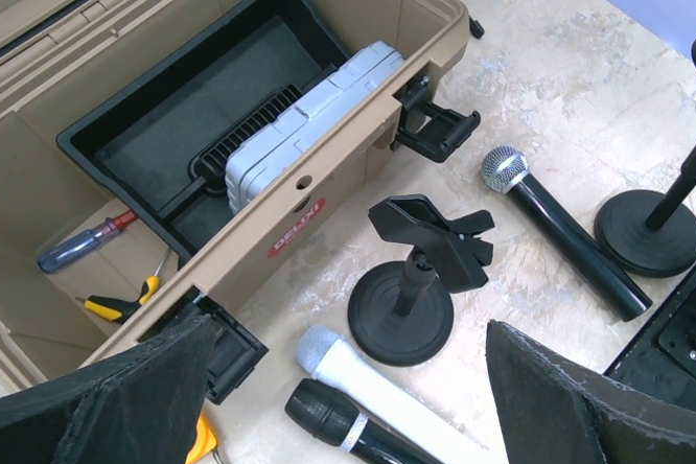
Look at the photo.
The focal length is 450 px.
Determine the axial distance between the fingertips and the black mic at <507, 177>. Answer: 12.1 inches
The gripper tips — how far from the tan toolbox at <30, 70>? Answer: 14.6 inches
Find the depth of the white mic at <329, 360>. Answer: 16.2 inches
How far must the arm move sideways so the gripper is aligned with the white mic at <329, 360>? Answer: 1.3 inches left
